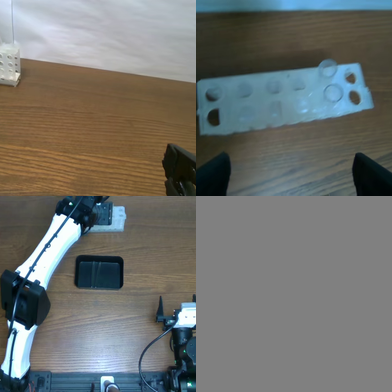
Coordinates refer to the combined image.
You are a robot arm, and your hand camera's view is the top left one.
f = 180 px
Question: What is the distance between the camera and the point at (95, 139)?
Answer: around 0.346 m

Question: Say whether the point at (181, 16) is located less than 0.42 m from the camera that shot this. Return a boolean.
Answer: false

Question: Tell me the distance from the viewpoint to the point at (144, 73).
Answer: around 0.665 m

